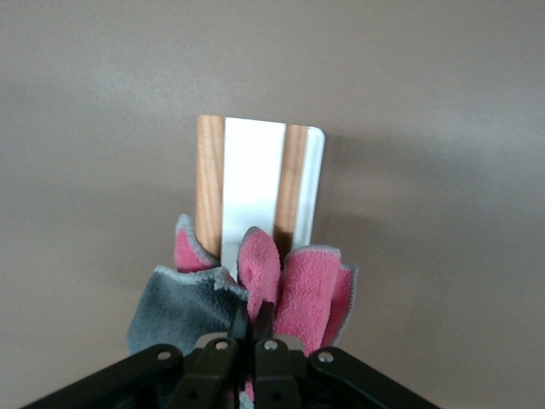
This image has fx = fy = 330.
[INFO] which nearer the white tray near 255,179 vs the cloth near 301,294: the cloth
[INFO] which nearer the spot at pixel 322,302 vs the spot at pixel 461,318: the spot at pixel 322,302
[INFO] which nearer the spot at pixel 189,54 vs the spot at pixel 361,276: the spot at pixel 189,54
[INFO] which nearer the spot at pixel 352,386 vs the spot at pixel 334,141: the spot at pixel 352,386
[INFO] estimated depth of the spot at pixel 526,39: 0.27 m
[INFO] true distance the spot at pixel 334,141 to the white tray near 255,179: 0.13 m
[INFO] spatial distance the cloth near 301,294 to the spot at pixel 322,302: 0.01 m
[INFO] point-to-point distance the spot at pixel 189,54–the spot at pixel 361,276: 0.26 m
